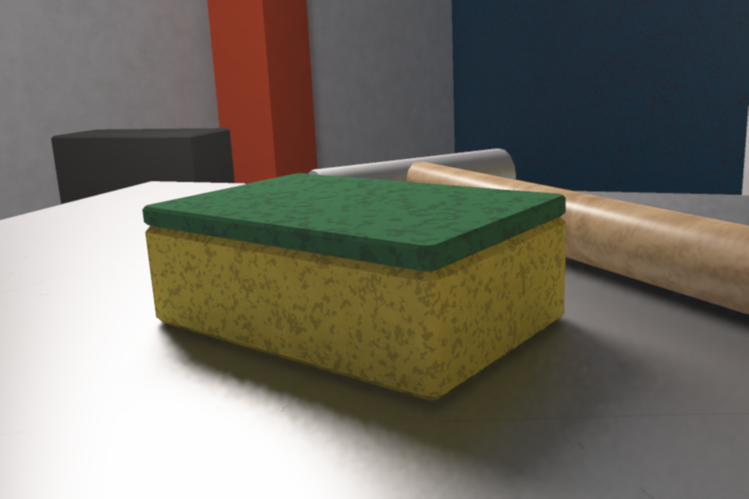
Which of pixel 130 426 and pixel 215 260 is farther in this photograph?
pixel 215 260

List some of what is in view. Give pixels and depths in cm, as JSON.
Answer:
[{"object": "sponge", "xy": [363, 274], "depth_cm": 17.6}]

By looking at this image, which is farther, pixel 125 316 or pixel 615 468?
pixel 125 316

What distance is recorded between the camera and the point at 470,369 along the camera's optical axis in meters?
0.182

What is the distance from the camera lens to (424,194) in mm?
225

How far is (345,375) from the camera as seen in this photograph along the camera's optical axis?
19.0cm

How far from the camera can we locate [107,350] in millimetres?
216

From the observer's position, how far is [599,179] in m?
3.582

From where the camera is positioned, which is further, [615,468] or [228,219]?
[228,219]

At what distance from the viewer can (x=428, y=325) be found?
0.551ft

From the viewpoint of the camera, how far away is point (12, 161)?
99.32 inches

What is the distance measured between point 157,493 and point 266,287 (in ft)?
0.226

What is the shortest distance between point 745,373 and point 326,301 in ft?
0.338

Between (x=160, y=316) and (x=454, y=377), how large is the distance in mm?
104

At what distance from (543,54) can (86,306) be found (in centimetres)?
365.1

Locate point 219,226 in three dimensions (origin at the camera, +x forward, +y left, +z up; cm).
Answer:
(20.6, 4.2, 0.6)

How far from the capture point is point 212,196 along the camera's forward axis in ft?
0.781

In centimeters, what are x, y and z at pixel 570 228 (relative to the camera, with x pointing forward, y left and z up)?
(26.7, -7.0, 0.7)
